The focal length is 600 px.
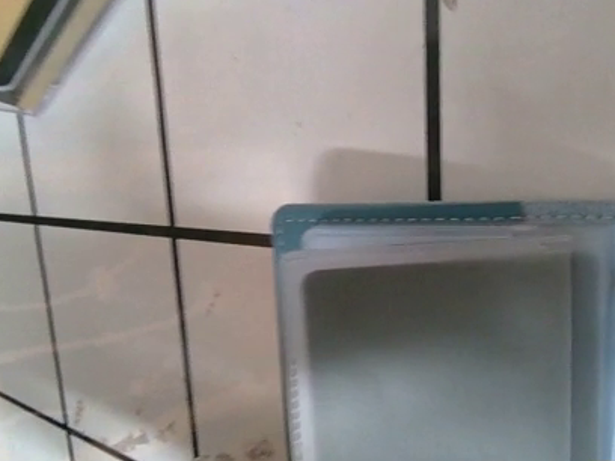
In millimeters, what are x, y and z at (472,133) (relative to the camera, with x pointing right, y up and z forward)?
(35, 21, 127)

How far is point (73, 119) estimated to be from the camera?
0.234 m

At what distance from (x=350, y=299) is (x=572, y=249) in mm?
42

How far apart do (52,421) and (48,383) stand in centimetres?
2.1

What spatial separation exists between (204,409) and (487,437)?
120 mm

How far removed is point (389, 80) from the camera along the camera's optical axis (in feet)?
0.457

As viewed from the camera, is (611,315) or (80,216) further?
(80,216)

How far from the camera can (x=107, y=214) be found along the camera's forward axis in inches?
8.99

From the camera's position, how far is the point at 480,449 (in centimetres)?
11.3

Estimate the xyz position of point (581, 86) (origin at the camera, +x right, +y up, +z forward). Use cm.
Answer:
(5.2, 2.7, 11.2)

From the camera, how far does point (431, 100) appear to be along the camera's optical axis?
0.133m

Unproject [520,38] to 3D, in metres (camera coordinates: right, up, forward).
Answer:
(0.042, 0.038, 0.118)

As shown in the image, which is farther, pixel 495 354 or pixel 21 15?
pixel 21 15

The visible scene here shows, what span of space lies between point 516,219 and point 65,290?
20.5cm

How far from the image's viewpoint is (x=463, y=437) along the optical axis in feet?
0.370

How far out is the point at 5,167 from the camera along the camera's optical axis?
280mm

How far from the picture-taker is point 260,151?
6.71 inches

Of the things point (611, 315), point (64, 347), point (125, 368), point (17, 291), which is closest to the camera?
point (611, 315)

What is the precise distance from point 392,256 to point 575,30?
0.054m

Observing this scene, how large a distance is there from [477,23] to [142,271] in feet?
0.479

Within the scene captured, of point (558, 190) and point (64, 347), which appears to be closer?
point (558, 190)

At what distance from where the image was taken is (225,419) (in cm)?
19.9

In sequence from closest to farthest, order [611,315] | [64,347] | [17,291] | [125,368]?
[611,315], [125,368], [64,347], [17,291]
